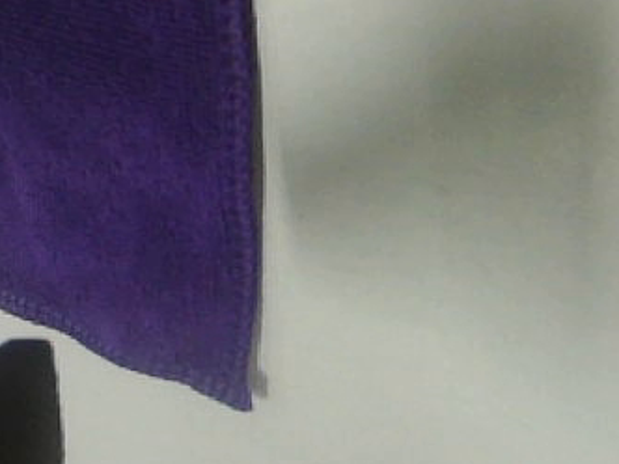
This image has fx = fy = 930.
the towel at <13, 25> in-plane end effector correction:
left by 5.9 cm, up by 3.8 cm
the towel at <13, 25> forward distance from tips along the gripper's axis:
5.0 cm
